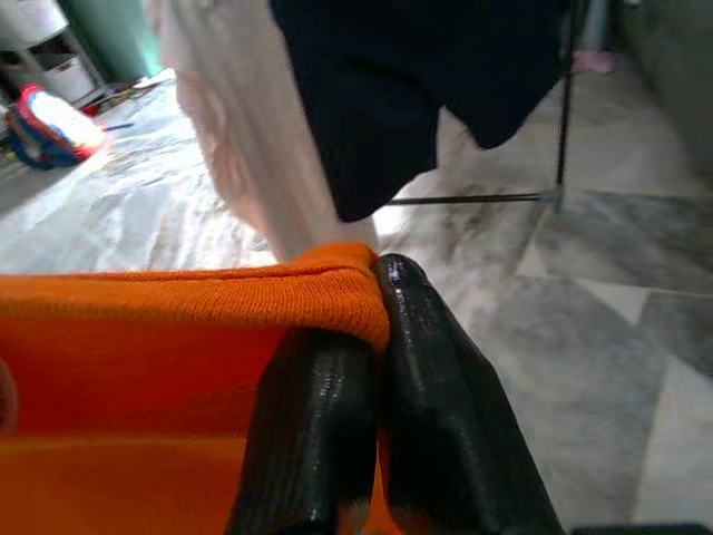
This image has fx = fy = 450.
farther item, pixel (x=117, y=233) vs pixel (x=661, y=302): pixel (x=117, y=233)
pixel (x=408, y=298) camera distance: 7 cm
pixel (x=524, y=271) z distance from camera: 97 cm
